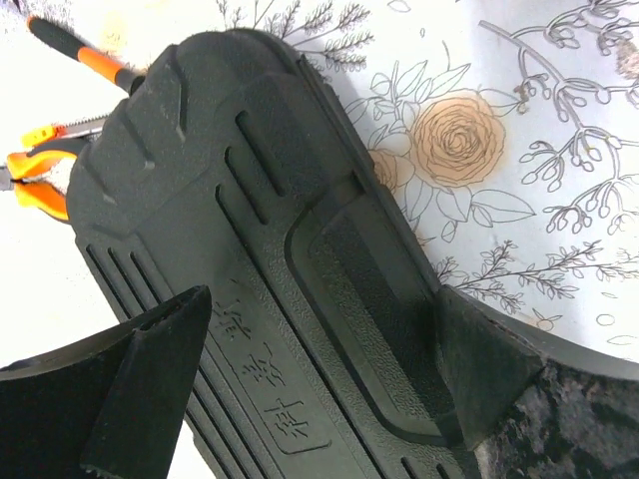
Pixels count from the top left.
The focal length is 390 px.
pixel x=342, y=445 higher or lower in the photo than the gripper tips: lower
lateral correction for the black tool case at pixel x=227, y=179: left
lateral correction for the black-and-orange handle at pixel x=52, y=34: left
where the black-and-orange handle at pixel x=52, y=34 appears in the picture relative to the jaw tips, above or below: above
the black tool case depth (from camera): 14.0 cm
